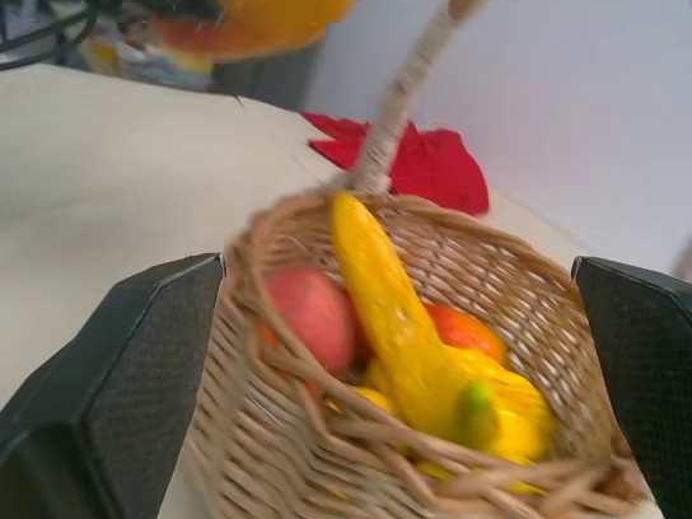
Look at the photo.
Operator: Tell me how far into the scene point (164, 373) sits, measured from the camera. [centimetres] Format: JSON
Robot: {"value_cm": 7.3}
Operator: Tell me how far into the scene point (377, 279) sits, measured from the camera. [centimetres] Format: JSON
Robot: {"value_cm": 25.3}
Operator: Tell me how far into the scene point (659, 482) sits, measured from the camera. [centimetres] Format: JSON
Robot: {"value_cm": 7.1}
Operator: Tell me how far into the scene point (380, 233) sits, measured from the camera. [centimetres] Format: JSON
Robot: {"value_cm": 26.4}
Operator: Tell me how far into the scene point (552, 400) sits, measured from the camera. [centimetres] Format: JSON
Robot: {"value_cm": 26.1}
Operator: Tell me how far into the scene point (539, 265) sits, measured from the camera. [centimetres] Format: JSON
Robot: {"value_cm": 28.9}
